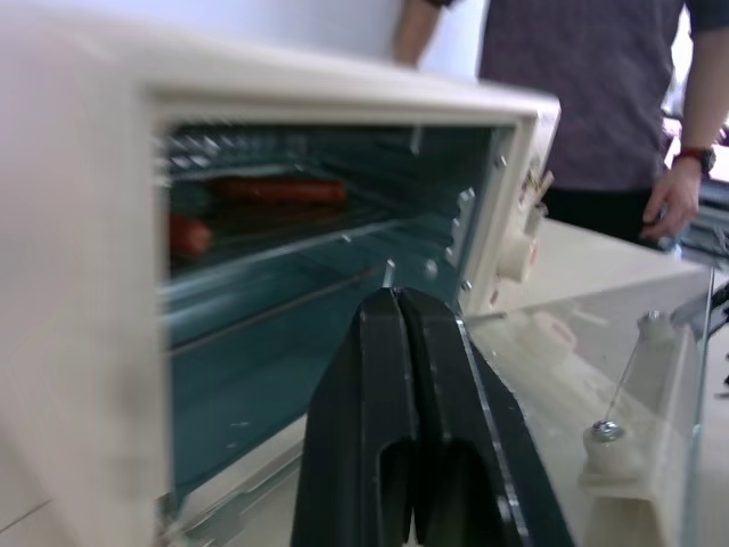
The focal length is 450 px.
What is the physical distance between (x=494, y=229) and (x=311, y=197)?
156mm

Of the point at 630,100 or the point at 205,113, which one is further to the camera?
the point at 630,100

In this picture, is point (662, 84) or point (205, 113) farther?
point (662, 84)

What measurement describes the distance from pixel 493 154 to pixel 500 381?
0.936 ft

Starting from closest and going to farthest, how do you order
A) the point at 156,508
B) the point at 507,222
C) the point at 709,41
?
the point at 156,508 < the point at 507,222 < the point at 709,41

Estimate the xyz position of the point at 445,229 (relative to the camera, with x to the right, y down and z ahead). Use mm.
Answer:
(66, -37, 365)

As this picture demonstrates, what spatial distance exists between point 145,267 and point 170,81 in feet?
0.16

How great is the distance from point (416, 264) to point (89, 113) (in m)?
0.30

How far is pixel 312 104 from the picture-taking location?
15.4cm

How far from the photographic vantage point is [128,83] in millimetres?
105

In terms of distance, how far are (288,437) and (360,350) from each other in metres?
0.15

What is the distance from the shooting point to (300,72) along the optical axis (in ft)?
0.46

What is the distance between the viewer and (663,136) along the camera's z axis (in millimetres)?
855

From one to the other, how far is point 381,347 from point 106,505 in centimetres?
13.2

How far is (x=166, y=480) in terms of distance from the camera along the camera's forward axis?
15.5 cm

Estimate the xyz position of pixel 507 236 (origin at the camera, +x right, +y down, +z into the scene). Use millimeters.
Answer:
(107, -29, 336)

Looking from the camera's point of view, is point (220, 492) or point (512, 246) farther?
point (512, 246)

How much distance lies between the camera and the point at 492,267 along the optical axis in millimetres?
348

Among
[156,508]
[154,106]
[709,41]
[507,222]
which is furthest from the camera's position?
[709,41]

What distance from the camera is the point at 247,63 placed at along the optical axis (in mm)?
123

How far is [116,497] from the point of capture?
0.473 feet

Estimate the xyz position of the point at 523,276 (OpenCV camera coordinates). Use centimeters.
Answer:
(12.7, 0.1, 35.8)

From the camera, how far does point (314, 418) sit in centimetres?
6.7
